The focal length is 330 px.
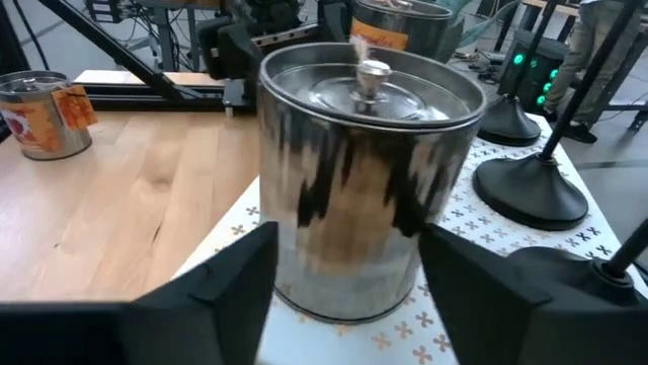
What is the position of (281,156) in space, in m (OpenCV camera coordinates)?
(-0.012, -0.007, 0.099)

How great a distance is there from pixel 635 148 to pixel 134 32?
432.5 cm

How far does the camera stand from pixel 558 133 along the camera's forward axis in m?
0.193

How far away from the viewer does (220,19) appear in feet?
1.123

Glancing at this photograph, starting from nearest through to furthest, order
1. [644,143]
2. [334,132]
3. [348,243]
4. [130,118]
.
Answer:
1. [334,132]
2. [348,243]
3. [130,118]
4. [644,143]

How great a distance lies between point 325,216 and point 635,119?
401.9 cm

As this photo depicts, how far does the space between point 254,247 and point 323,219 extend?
0.027m

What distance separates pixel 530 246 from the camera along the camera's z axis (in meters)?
0.170

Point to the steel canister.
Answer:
(367, 172)

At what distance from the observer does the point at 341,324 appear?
0.133m

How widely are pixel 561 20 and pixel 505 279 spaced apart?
4.214 metres

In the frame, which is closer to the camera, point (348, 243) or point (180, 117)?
point (348, 243)

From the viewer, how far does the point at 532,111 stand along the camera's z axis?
304.2cm

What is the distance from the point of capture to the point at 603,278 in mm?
130

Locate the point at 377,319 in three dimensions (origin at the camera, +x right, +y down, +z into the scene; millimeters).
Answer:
(22, 57, 136)

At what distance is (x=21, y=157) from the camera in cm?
41.5

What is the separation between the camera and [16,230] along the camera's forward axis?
1.056 ft

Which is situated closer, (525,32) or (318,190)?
(318,190)
